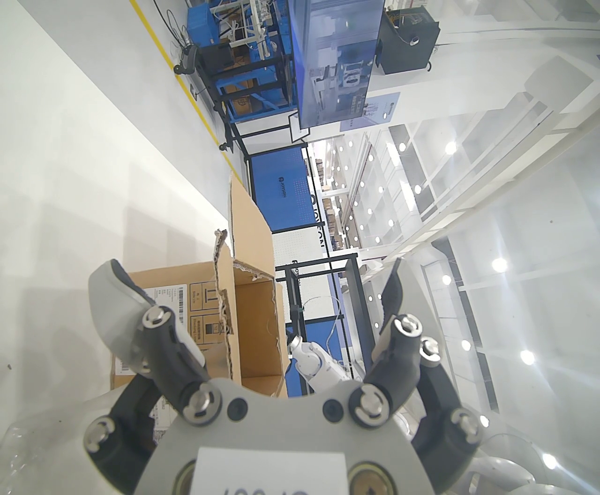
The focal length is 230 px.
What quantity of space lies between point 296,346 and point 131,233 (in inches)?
24.07

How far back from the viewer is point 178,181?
1.578 ft

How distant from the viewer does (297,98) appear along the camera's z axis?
8.031 feet

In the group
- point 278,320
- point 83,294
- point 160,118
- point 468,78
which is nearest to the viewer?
point 83,294

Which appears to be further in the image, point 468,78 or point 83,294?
point 468,78

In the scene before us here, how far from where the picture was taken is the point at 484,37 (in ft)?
9.528

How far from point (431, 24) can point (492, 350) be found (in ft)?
20.027

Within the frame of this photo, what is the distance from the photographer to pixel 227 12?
2.605 meters

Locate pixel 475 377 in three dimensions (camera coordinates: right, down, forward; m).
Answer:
(4.348, 2.887, 4.862)

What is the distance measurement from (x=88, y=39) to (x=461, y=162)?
6.247 metres

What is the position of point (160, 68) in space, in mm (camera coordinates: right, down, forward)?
(-981, -1426, 1648)

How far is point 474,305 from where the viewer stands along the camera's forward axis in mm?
5080

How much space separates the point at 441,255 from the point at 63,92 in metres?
6.744

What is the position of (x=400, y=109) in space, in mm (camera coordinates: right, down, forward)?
(1812, -2271, 3473)

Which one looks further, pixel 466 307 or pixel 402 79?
pixel 466 307

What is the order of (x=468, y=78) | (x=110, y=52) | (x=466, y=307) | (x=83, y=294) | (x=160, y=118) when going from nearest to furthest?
(x=83, y=294) < (x=110, y=52) < (x=160, y=118) < (x=468, y=78) < (x=466, y=307)

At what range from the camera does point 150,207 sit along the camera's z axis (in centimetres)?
37.5

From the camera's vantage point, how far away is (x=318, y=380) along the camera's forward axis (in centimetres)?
72.1

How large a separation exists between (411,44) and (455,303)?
5.355 m

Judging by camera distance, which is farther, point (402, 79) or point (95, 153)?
point (402, 79)

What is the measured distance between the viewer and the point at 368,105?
332.0cm

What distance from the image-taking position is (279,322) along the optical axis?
1.886 feet

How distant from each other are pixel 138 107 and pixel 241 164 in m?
2.398
